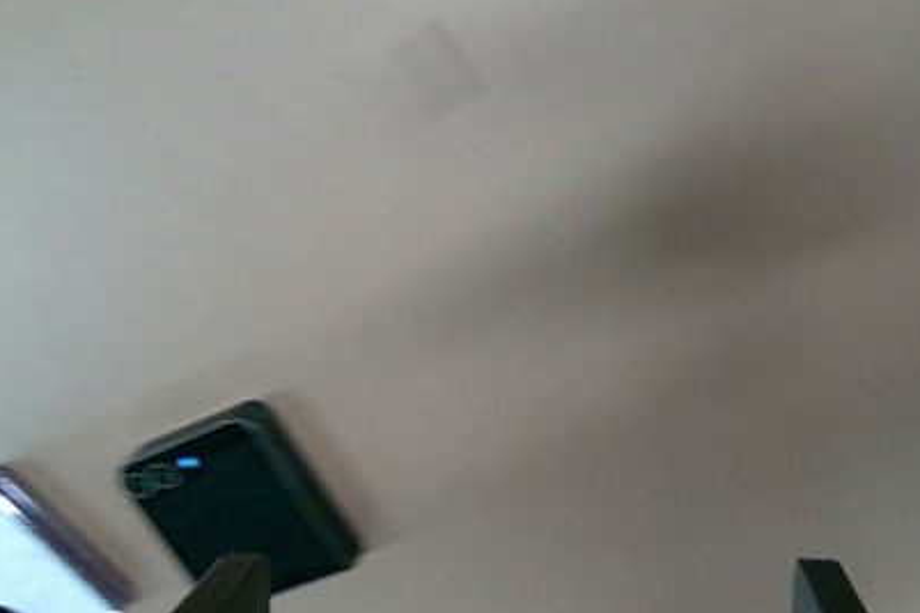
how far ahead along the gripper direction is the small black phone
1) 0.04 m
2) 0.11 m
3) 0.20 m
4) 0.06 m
3
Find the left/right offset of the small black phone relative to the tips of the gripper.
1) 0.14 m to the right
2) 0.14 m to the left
2
